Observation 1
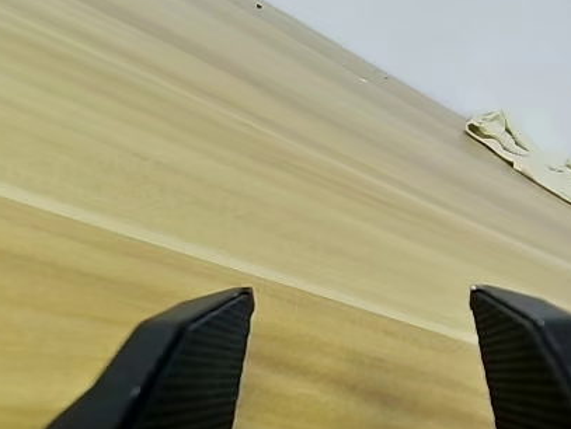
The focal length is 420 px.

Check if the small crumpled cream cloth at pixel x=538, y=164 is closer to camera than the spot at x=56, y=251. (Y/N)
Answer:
N
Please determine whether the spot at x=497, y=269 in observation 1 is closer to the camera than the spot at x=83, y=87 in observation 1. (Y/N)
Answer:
N
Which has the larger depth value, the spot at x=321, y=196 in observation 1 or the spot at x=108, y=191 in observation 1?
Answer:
the spot at x=321, y=196 in observation 1
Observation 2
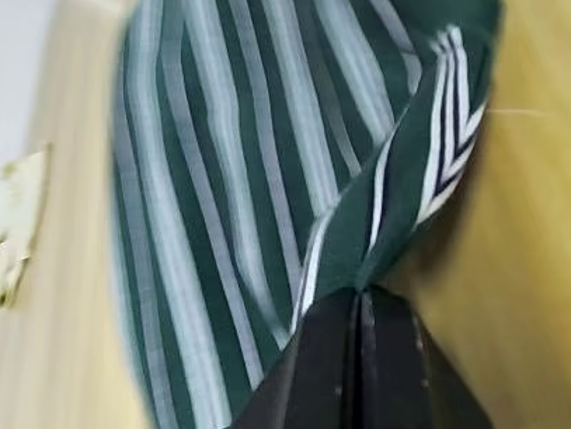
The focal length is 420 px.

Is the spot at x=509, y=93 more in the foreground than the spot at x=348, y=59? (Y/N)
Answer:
Y
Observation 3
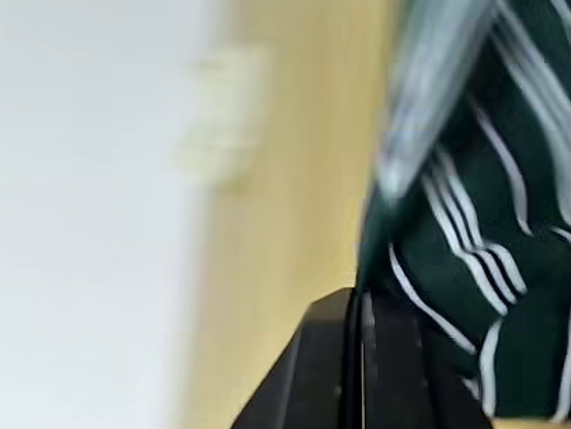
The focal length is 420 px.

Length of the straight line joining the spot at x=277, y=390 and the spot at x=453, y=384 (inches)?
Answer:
1.1 in
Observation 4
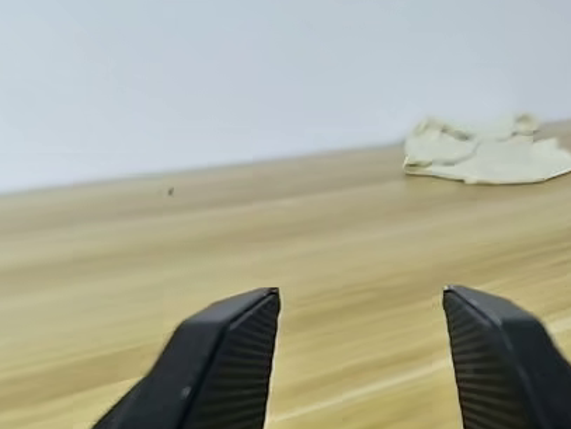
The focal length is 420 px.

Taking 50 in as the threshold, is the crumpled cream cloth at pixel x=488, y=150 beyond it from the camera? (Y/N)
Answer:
N
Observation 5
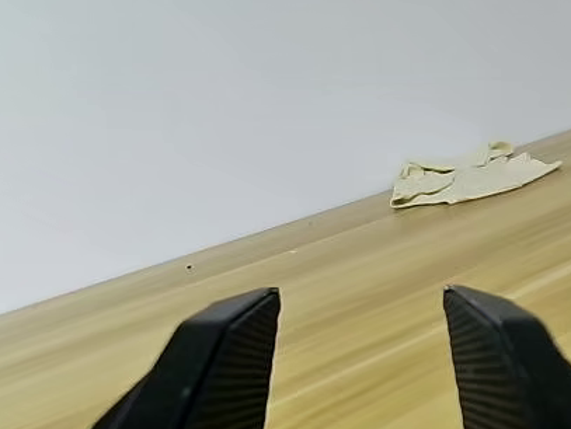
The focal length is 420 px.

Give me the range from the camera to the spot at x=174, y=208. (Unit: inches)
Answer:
24.4 in
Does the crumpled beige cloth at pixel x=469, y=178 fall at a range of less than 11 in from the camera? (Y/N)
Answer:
N
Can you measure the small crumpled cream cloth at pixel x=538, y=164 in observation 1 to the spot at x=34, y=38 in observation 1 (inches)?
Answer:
21.4 in
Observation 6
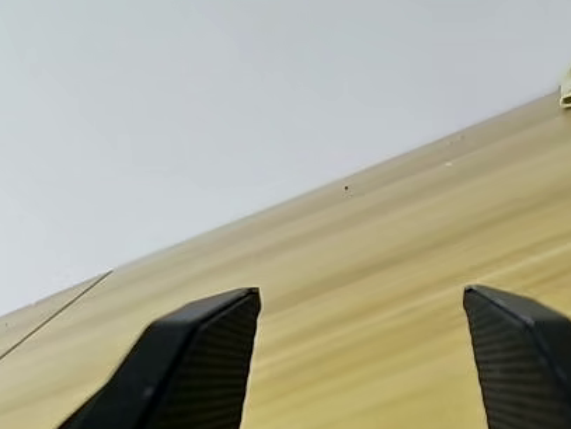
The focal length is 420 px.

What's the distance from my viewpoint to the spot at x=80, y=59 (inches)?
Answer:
22.7 in
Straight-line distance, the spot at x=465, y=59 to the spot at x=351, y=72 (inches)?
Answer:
6.1 in
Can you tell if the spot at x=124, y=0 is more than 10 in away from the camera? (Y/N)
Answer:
Y
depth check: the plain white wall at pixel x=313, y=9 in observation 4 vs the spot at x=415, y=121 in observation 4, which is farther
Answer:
the spot at x=415, y=121 in observation 4
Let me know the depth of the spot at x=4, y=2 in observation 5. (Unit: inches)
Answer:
22.0 in
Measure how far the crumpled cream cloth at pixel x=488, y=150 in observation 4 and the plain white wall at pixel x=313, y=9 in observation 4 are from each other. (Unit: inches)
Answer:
11.9 in
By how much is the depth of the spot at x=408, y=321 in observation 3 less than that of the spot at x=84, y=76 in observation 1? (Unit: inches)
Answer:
5.9 in
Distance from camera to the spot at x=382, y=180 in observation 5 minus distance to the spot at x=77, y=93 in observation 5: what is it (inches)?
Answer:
3.5 in
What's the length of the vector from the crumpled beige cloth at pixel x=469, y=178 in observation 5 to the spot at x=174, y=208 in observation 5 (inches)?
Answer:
16.5 in
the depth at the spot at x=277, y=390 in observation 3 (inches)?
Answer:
2.5 in
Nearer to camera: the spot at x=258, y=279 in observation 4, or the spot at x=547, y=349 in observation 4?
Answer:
the spot at x=547, y=349 in observation 4
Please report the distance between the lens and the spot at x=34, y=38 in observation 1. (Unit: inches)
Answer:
9.1 in
